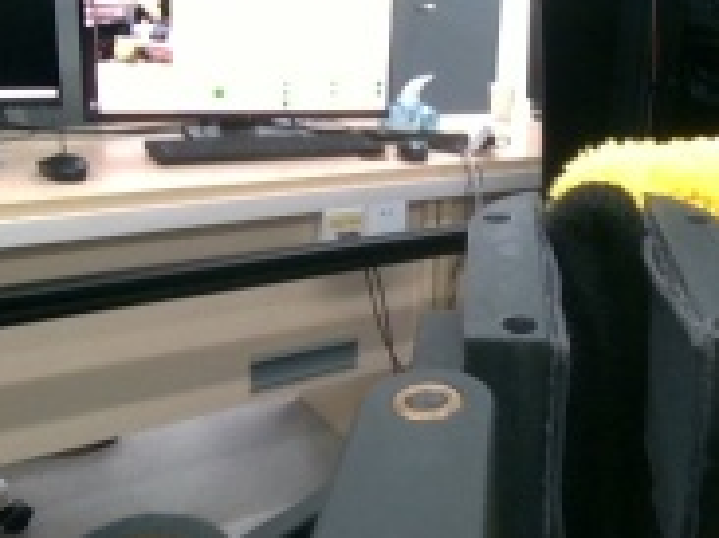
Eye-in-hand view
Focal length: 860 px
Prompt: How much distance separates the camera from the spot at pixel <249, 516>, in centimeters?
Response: 182.5 centimeters.

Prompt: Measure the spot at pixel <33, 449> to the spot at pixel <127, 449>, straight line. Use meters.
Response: That's roughly 0.653 meters.

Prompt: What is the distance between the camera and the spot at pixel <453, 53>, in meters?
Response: Around 5.123 meters.

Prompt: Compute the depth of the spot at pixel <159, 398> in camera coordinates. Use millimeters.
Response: It's about 1527 millimeters away.

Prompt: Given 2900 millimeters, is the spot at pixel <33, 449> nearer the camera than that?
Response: Yes.

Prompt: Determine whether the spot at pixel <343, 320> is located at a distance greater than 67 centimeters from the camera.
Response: Yes.

